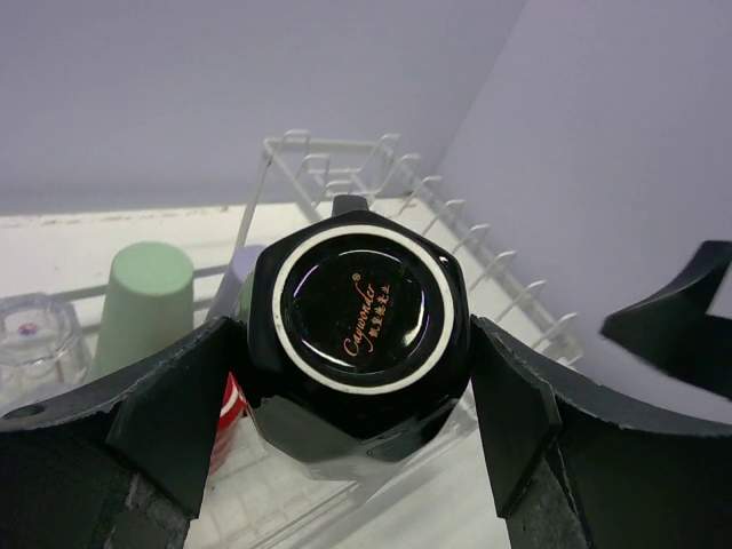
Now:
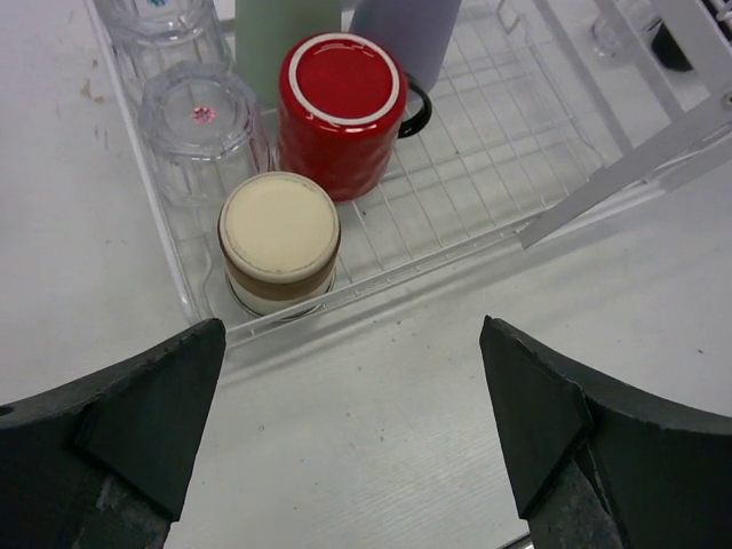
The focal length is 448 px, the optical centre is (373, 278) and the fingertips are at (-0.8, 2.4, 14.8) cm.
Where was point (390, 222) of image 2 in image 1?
[237, 495]
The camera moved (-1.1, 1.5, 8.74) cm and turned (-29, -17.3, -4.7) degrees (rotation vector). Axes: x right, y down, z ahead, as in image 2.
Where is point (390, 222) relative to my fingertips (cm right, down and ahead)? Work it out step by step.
Same point in image 1: (237, 495)
Lens distortion: small, but the point shifts too little to triangulate reliably
Depth: about 39.8 cm
Right of the camera = (x - centre x) * depth / focal length = (390 - 373) * 39.8 / 448 = 1.5 cm
Down from the camera = (y - centre y) * depth / focal length = (222 - 278) * 39.8 / 448 = -5.0 cm
Offset = (right, down, depth) - fingertips = (1.5, -5.0, 39.8) - (-0.8, 2.4, 14.8) = (2.3, -7.4, 25.0) cm
Between the fingers? no
